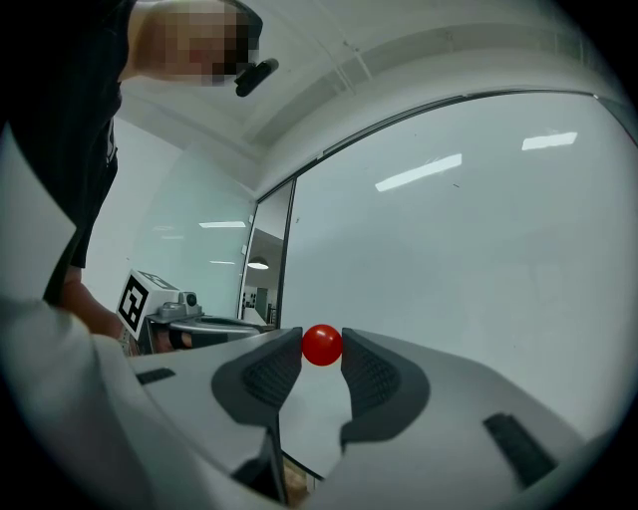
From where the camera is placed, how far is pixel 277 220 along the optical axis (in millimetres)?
2047

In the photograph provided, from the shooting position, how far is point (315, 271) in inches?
13.07

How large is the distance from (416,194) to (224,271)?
1387 millimetres

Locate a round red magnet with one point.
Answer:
(322, 345)

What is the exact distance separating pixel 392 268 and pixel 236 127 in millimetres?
2655

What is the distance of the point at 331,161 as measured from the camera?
40.9 cm

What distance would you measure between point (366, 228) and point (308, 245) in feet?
0.494

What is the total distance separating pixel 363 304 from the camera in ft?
0.796

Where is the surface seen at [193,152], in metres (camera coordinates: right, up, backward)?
(-1.071, 0.863, -0.901)

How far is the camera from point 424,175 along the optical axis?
227mm

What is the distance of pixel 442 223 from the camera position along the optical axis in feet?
0.635

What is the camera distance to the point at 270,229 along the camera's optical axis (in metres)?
1.980

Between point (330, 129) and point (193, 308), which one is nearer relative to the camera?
point (193, 308)

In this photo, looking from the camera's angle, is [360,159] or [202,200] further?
[202,200]

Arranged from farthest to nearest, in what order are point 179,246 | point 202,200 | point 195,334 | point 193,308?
point 202,200 → point 179,246 → point 193,308 → point 195,334

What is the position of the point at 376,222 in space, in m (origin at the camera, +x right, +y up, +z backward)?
(0.104, 0.060, -0.268)

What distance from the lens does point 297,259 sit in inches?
15.07

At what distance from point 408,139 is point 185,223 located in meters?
1.366
